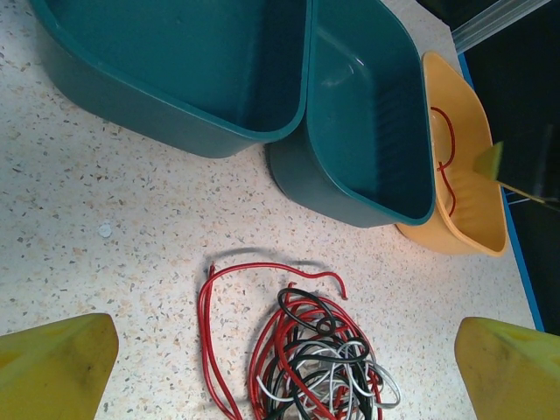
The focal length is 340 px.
the spot at pixel x=464, y=35 camera distance - 71cm
the spot at pixel x=544, y=394 to the spot at pixel x=418, y=146 straight line - 31cm
camera depth of the spot at pixel x=536, y=113 - 63cm
3D distance between the spot at pixel x=464, y=35 and the spot at pixel x=536, y=113 - 22cm
the spot at pixel x=234, y=259 z distance from camera - 25cm
the spot at pixel x=418, y=146 distance from lens - 35cm
farther of the spot at pixel x=533, y=320 and the spot at pixel x=544, y=394 - the spot at pixel x=533, y=320
the spot at pixel x=416, y=130 distance from viewpoint - 35cm
